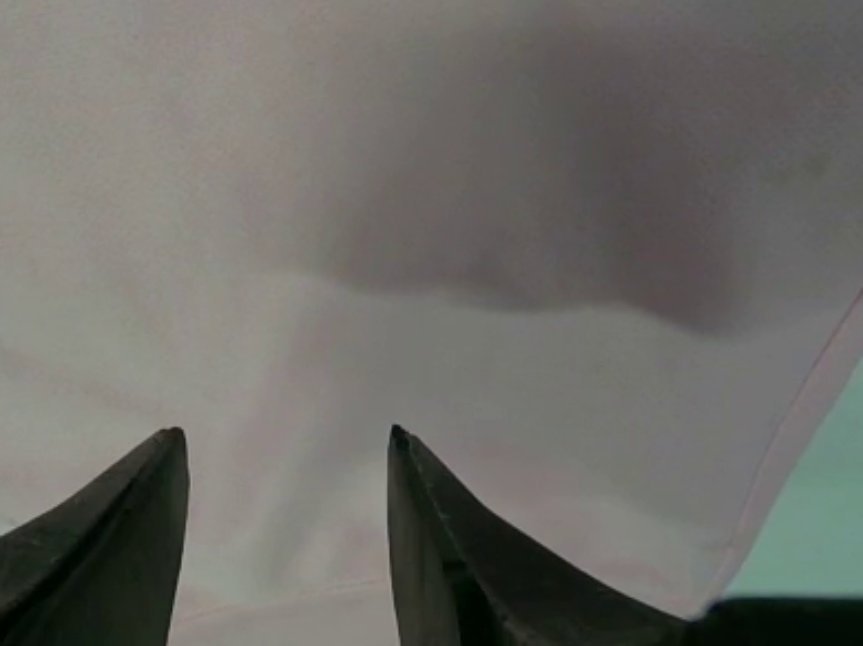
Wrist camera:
[INFO] the pink t-shirt located at (545, 144) along-axis offset from fingertips: 52 mm
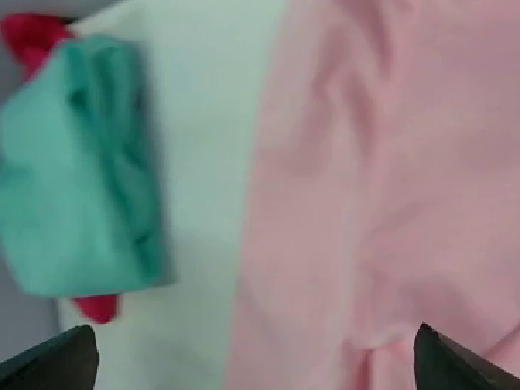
[INFO] the cloth located at (474, 130) along-axis offset from fingertips: 113 mm
